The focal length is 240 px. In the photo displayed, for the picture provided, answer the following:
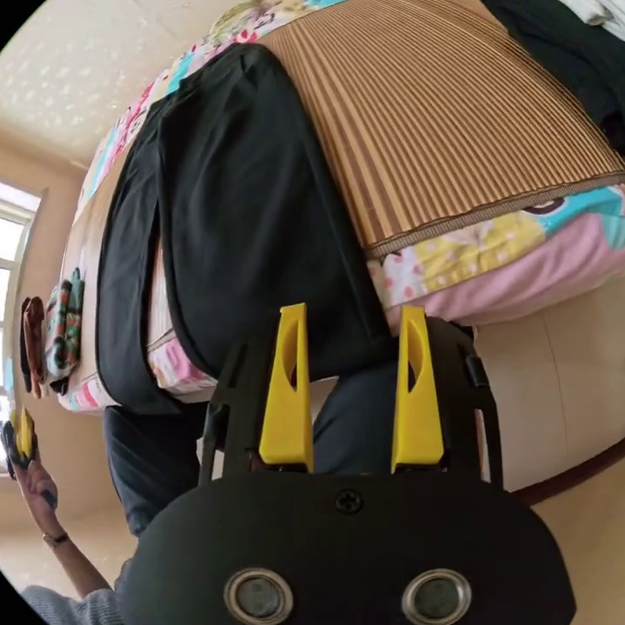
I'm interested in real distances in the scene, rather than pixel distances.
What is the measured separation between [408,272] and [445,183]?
9.4 cm

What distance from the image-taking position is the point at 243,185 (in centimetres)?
29.3

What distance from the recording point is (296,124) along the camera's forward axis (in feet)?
0.894

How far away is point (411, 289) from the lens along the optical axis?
0.192m

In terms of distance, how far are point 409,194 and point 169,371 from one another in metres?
0.379

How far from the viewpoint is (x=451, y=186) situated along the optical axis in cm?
18.1

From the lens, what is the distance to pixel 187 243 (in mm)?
323

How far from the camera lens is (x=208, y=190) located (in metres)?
0.323

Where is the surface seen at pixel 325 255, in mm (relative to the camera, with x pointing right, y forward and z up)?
(12, 227, 53)

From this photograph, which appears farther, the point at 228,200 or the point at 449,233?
the point at 228,200

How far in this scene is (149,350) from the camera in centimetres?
34.3

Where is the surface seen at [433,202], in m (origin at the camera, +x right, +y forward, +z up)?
(0.105, 0.188, 0.099)

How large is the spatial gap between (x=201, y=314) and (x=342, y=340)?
17.5 centimetres

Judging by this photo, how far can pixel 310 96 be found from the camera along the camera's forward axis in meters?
0.283

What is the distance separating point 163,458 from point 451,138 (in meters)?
0.757

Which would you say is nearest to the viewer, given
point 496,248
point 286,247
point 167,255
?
point 496,248

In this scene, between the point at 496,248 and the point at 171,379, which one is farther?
the point at 171,379

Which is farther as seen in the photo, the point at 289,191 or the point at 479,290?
the point at 289,191

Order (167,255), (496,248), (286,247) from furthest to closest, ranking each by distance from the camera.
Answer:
1. (167,255)
2. (286,247)
3. (496,248)

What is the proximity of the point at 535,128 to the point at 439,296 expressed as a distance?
0.732ft

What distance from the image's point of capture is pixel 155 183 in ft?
1.411

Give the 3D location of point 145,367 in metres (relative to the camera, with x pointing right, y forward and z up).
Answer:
(-0.274, 0.346, -0.086)

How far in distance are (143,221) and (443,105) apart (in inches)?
21.61
